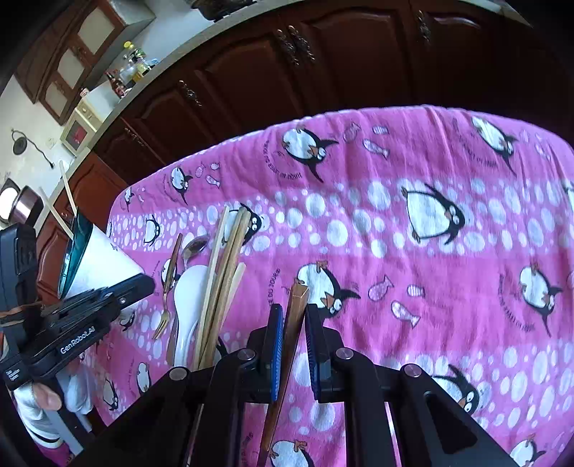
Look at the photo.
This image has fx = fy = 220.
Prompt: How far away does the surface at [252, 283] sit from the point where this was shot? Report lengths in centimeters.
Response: 19.7

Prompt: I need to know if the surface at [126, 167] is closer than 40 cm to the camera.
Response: no

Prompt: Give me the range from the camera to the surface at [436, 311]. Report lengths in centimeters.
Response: 12.5

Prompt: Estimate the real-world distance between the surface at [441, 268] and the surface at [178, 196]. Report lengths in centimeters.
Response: 32.9

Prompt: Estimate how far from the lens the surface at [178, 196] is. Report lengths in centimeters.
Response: 28.8

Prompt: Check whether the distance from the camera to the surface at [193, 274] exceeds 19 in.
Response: no

